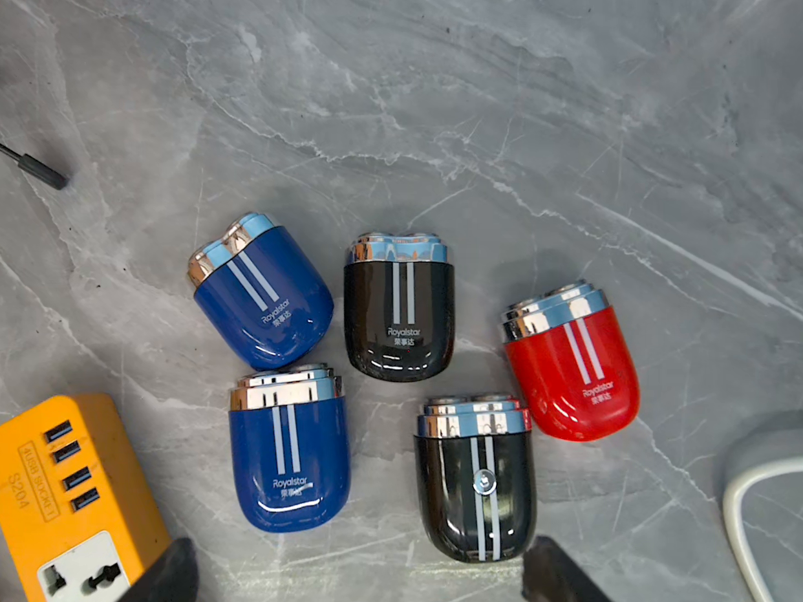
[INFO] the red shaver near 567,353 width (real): 53 mm
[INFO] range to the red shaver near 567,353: 207 mm
